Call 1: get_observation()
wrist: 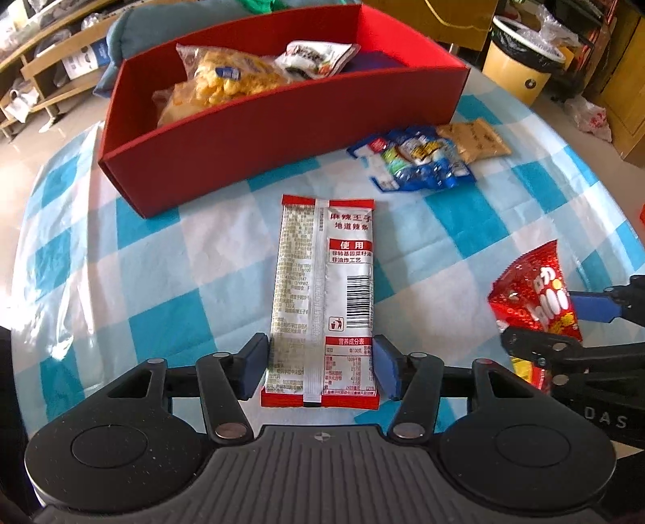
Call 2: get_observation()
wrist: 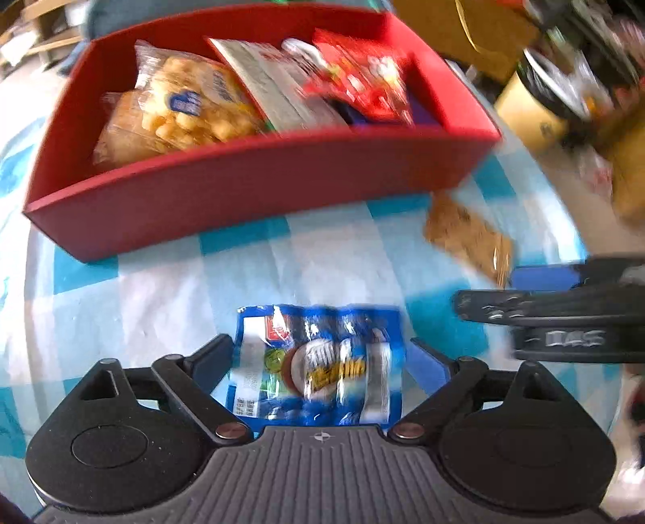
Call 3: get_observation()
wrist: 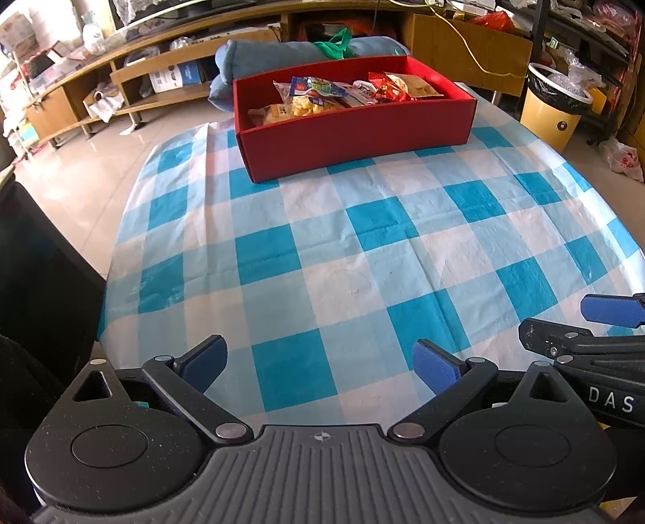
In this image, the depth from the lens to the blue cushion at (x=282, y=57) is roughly 39.8 centimeters.
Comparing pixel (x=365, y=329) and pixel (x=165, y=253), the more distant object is pixel (x=165, y=253).
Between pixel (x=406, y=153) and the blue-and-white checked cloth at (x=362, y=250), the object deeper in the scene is pixel (x=406, y=153).
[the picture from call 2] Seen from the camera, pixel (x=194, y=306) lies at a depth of 15.5 centimeters.
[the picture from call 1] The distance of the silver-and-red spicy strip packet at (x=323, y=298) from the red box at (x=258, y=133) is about 11.8 centimeters.
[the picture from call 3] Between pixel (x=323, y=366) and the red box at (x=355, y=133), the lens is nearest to pixel (x=323, y=366).
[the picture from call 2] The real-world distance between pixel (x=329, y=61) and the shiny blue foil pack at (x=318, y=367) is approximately 18.6 centimeters.
